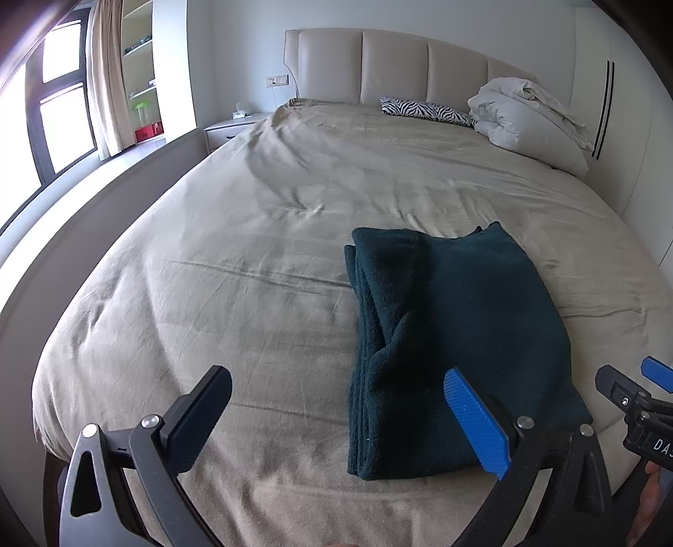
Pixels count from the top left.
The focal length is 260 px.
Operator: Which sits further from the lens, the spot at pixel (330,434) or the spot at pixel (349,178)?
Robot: the spot at pixel (349,178)
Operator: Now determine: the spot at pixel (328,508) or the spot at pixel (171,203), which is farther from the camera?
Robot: the spot at pixel (171,203)
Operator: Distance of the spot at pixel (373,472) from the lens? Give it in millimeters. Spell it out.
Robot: one hundred forty-six millimetres
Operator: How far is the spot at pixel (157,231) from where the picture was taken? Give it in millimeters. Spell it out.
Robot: four hundred two millimetres
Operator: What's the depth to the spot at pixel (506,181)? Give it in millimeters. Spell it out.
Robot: six hundred twelve millimetres
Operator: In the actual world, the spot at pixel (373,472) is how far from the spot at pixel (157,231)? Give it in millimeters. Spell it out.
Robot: five hundred nine millimetres
